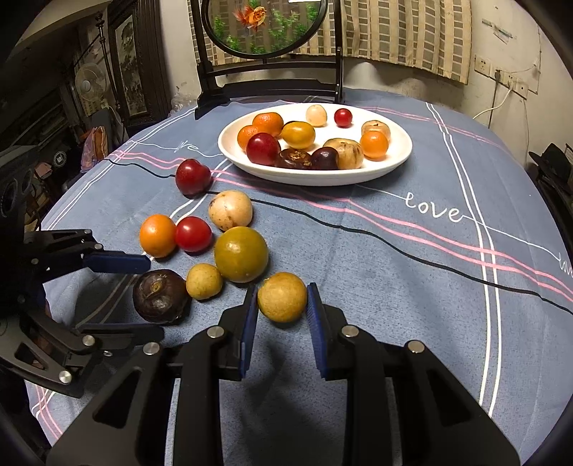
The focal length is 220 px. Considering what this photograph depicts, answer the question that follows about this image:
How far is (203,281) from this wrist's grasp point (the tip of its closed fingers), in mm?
57

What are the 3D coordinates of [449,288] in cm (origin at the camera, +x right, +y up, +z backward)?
(12.6, -4.1, -12.9)

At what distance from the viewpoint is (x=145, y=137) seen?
408 mm

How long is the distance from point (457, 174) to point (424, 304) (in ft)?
0.68

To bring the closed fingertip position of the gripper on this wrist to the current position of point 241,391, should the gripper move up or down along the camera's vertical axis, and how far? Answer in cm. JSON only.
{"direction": "down", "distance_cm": 5.7}

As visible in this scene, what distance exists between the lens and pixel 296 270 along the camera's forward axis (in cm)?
16.1

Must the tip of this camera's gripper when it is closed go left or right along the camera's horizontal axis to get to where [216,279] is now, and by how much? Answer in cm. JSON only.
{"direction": "left", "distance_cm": 4.8}

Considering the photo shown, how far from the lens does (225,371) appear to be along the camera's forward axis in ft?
0.21

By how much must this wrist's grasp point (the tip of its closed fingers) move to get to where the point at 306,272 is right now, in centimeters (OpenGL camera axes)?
(1.6, 0.8, -3.0)

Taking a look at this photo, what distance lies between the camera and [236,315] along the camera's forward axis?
0.09 m

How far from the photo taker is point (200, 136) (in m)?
0.36

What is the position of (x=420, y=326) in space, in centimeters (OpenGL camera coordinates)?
(9.0, -6.0, -11.6)

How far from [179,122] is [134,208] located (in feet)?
1.08

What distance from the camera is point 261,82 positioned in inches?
17.29

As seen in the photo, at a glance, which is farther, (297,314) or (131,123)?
(131,123)

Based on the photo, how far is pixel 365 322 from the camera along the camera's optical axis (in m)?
0.13

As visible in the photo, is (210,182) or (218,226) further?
(210,182)

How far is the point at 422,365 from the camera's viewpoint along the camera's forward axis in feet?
0.18

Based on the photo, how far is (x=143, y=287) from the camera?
137mm

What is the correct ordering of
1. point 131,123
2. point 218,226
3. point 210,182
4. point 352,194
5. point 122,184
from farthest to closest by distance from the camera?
point 131,123, point 122,184, point 210,182, point 352,194, point 218,226

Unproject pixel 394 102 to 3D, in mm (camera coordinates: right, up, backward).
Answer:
(266, 315, -411)

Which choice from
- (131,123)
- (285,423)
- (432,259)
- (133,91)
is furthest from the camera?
(131,123)

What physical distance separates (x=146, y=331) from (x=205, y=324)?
0.150 feet

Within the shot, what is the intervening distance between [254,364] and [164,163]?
32.0cm

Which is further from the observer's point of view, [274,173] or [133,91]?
[133,91]

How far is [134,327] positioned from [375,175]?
22.9cm

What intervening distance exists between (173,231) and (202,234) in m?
0.03
